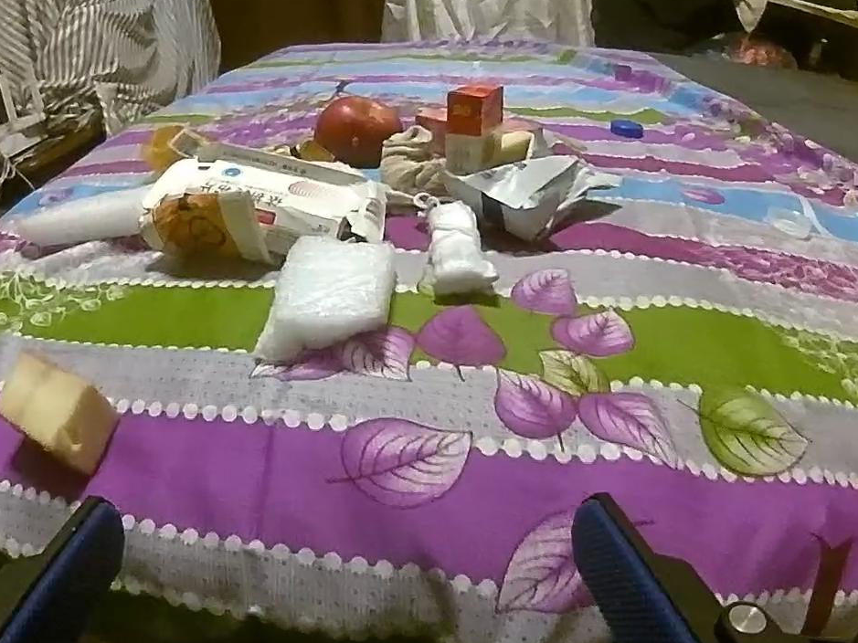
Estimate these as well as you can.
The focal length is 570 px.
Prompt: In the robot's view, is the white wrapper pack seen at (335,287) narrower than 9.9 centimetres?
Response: yep

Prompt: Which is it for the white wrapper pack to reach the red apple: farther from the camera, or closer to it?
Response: farther

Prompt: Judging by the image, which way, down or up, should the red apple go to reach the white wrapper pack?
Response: down

